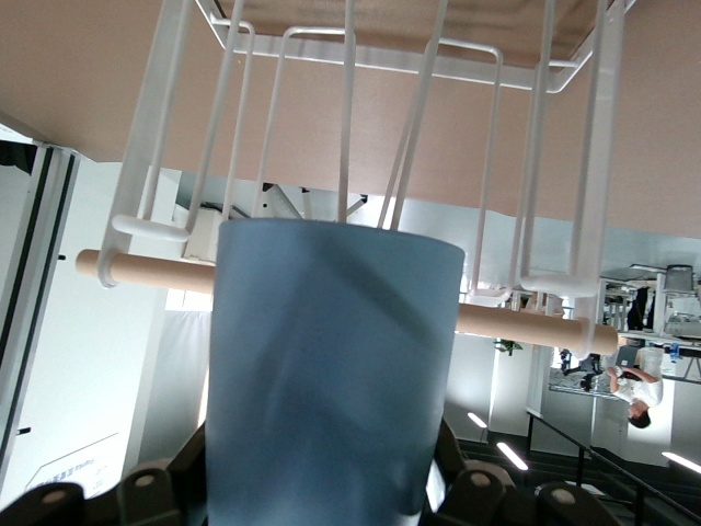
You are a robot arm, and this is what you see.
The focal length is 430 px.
From the camera's viewpoint, the farther of the spot at pixel (60, 393) and the cup seen at (329, 374) is the spot at pixel (60, 393).
The distance between the lens and the spot at pixel (368, 385) is 94 millimetres.
The depth of the spot at pixel (334, 23) is 255 millimetres.
The depth of the spot at pixel (37, 305) is 619 millimetres.
The depth of the spot at pixel (299, 387) is 93 millimetres.
The camera sees the spot at pixel (76, 81) at a depth of 383 millimetres.
Relative to the camera, the spot at pixel (388, 87) sits at a depth of 317 millimetres.
As the crow flies, the cup seen at (329, 374) to the spot at pixel (299, 387) is 7 millimetres.
